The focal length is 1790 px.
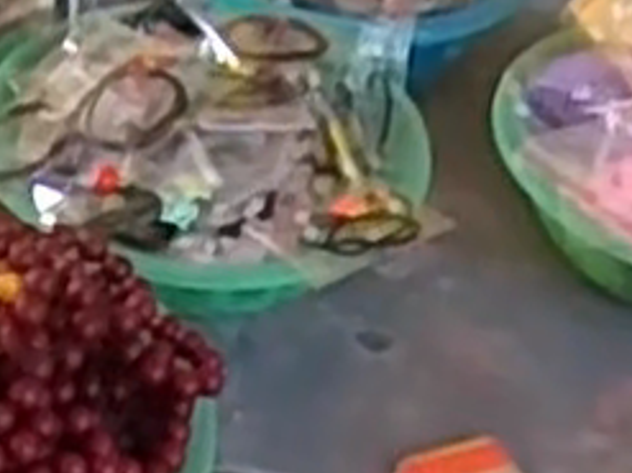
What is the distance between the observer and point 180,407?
2.616ft

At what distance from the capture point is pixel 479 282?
3.365 ft

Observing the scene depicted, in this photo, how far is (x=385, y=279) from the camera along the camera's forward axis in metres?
1.018

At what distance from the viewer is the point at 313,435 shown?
2.990 feet

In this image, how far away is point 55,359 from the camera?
74.9 cm

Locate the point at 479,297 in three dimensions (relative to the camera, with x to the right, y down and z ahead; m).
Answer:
(0.089, 0.034, 1.016)

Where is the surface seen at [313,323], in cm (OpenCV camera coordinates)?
(-0.2, 4.8, 98.9)

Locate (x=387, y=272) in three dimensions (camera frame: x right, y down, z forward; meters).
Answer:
(0.039, 0.020, 1.021)

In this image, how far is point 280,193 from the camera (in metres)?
0.941

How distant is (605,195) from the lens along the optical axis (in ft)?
3.168

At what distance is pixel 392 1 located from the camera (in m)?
1.057

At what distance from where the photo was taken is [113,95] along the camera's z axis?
0.941 m
